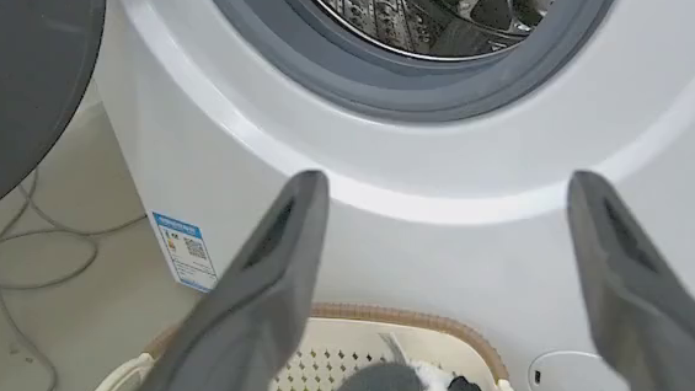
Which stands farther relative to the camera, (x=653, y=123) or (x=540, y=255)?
(x=540, y=255)

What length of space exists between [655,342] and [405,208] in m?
0.413

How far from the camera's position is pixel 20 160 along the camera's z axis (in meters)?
0.514

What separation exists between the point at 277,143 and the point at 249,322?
0.462 m

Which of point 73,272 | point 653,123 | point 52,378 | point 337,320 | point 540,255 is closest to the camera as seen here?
point 653,123

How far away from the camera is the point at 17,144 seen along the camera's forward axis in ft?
1.656

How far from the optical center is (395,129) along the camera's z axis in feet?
1.512

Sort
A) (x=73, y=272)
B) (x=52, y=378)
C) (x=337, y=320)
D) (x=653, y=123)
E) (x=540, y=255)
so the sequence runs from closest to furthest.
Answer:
(x=653, y=123)
(x=540, y=255)
(x=337, y=320)
(x=52, y=378)
(x=73, y=272)

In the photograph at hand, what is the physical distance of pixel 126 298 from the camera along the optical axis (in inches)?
31.87

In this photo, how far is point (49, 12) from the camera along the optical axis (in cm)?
46.7

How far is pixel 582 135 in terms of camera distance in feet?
1.232

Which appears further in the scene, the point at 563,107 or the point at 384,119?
the point at 384,119

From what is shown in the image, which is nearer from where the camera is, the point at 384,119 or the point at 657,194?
the point at 657,194

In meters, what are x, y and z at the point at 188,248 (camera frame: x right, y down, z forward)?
(-0.170, 0.057, 0.698)

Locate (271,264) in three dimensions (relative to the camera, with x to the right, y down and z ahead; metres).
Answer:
(-0.011, 0.010, 0.091)

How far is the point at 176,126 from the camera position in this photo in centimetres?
57.6

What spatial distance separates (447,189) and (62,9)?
31.5 cm

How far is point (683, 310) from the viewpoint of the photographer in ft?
0.245

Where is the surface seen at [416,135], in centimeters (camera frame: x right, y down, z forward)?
(5.2, -4.5, 45.2)

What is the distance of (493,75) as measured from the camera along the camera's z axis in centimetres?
38.3

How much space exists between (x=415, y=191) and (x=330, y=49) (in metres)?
0.134

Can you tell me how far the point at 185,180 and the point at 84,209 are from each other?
17.24 inches

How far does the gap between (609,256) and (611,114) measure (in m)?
0.306
